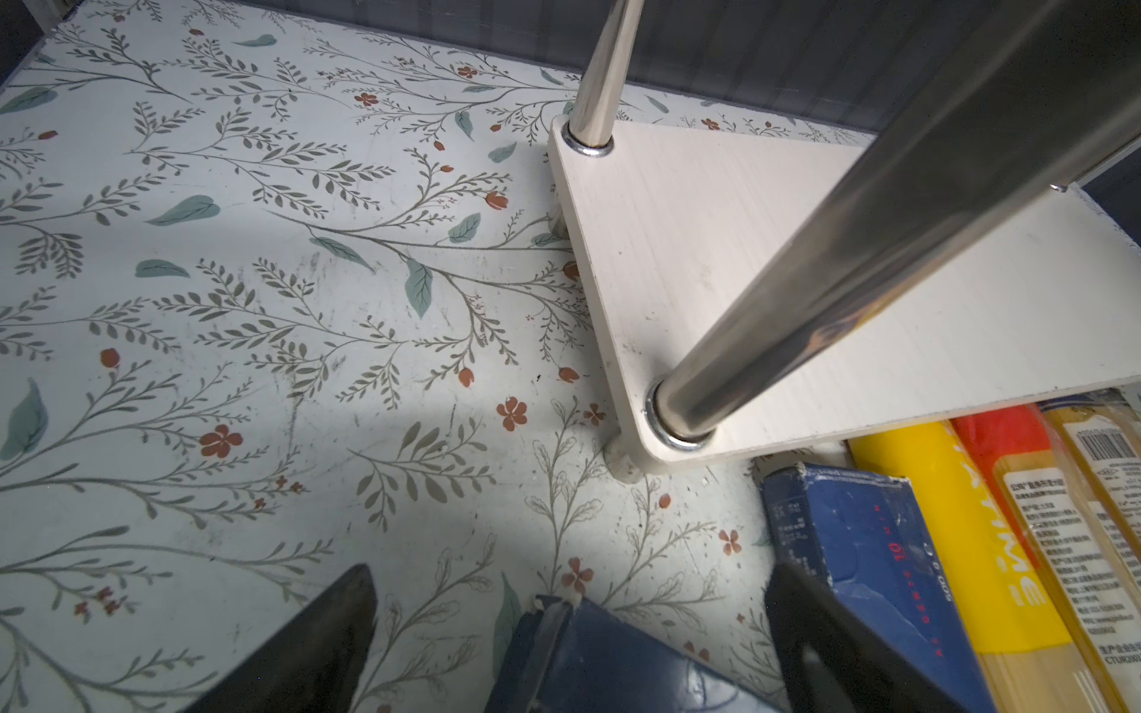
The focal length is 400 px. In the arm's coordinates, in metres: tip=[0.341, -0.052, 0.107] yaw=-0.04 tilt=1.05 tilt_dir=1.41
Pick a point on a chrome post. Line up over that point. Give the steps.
Chrome post: pixel (1028, 107)
Spot straight below the gripper: (522, 607)
Offset right in the picture: about 0.047 m
Offset up in the picture: about 0.050 m
Picture right, in the arm's axes = (cos(yaw), sin(yaw)) = (cos(-0.04), sin(-0.04)) = (0.999, -0.040)
Picture up, in the arm's axes = (-sin(yaw), cos(yaw)) = (0.040, 0.999)
Move = offset right * picture right + offset up * picture up = 0.047 * (0.999, -0.040) + 0.050 * (0.040, 0.999) = (0.049, 0.048) m
Goal = tip + move = (0.341, -0.052) + (0.049, 0.048) = (0.390, -0.004) m
Length of the move = sqrt(0.049^2 + 0.048^2) = 0.069 m
Lined up before the move (within 0.02 m)? 0.069 >= 0.02, so no
